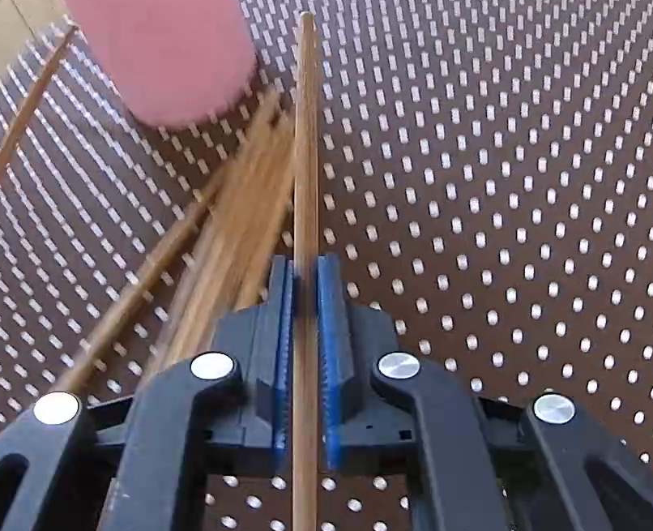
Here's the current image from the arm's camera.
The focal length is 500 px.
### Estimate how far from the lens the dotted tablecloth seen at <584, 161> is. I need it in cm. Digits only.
19.4

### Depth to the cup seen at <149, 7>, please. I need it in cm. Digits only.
18.1

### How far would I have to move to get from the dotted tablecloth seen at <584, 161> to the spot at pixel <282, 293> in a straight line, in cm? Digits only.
15.7

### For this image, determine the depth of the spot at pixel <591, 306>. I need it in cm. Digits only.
16.9

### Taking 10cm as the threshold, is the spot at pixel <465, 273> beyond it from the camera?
yes

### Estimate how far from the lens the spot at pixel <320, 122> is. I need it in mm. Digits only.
225

